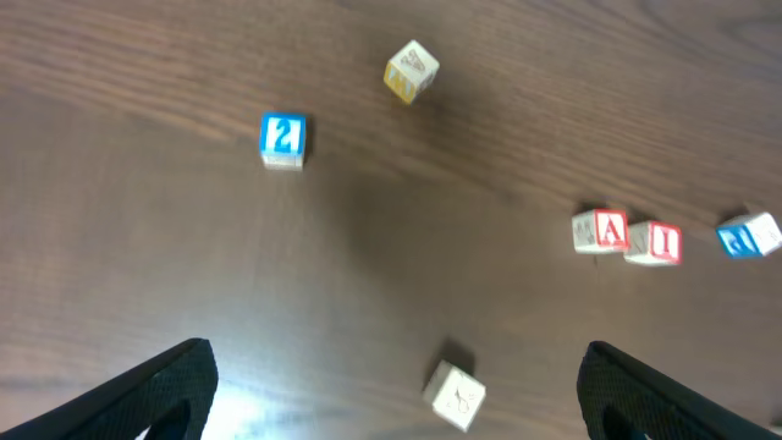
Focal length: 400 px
<question>Please give the horizontal and the vertical move that line up the jaws with the block near (455,392).</question>
<answer>0.042 meters to the right, 0.155 meters down</answer>
<question>To get the tool pointing straight at the cube near (411,69), which way do I go and by how much?</question>
<answer>0.013 meters to the right, 0.042 meters up</answer>
<question>After going 0.06 meters forward, am I still short of the block near (455,392)? Yes or no?</question>
<answer>Yes</answer>
<question>Along the tool's pointing axis, how far past the tip is the cube near (411,69)?</question>
<answer>0.261 meters</answer>
